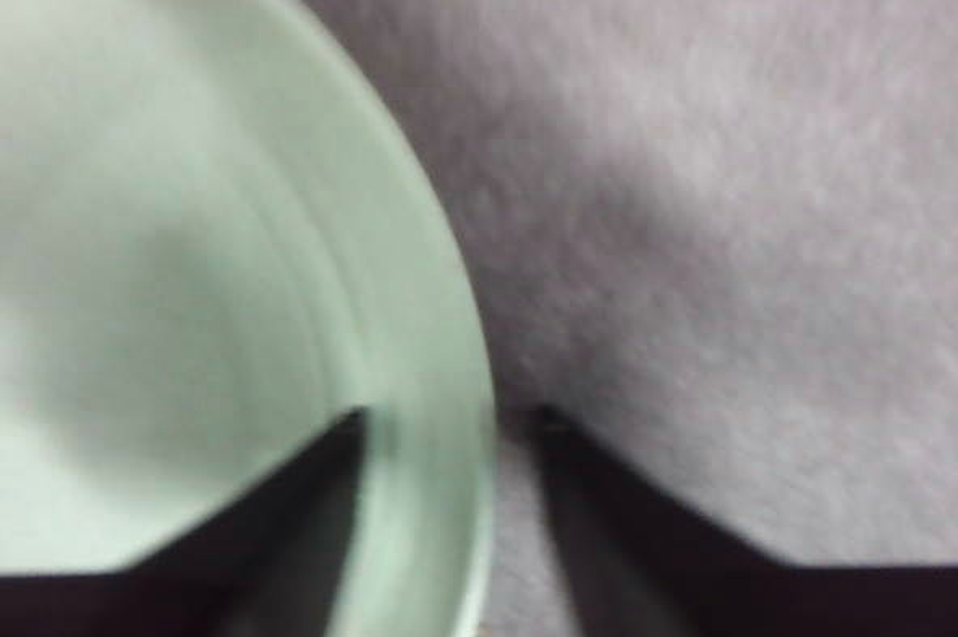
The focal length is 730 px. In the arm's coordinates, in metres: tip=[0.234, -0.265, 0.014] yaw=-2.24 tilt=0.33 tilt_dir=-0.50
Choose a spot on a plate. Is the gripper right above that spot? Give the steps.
Plate: at (117, 251)
Where the gripper would land: (451, 430)
Offset right in the image ≈ -0.065 m
Offset up in the image ≈ 0.033 m
Image right, in the arm's axes = (cos(yaw), sin(yaw)) = (cos(-2.24), sin(-2.24)) = (-0.620, -0.784)
Image up, in the arm's axes = (-sin(yaw), cos(yaw)) = (0.784, -0.620)
Move = offset right · image right + offset up · image up = -0.065 · (-0.620, -0.784) + 0.033 · (0.784, -0.620) = (0.066, 0.031) m
New position = tip + move = (0.234, -0.265) + (0.066, 0.031) = (0.300, -0.234) m
Length of the move = √(0.066² + 0.031²) = 0.073 m
Lined up (within 0.02 m)? 0.073 ≥ 0.02, so no
